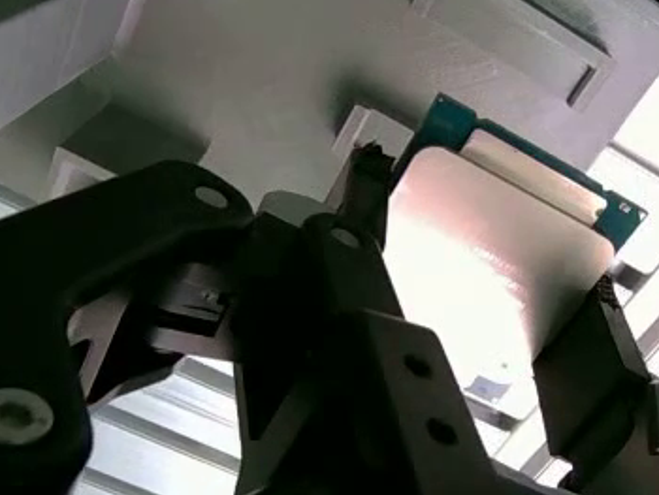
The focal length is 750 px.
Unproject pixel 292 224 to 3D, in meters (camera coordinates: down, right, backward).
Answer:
(-0.004, -0.006, -0.126)

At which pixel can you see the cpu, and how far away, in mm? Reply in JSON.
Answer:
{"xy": [490, 258], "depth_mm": 142}

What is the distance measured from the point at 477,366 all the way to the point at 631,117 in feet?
0.385

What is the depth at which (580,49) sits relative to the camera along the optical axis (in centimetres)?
20.2

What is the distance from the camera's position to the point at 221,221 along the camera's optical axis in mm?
112

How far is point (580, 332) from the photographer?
0.459ft

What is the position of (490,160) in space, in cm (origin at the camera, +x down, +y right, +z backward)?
(-1.6, 3.1, -14.2)

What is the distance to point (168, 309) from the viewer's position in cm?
11.3

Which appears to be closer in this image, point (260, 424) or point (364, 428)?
point (364, 428)

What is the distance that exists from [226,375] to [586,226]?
0.617 feet

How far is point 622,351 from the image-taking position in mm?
126

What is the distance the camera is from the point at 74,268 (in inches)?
3.62

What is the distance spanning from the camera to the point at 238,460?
323 mm

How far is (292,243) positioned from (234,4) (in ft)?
0.403

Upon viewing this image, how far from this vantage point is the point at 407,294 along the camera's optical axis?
0.144m

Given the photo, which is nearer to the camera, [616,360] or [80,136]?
[616,360]

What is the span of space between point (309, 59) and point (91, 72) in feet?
0.219

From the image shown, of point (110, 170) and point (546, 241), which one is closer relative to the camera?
point (546, 241)
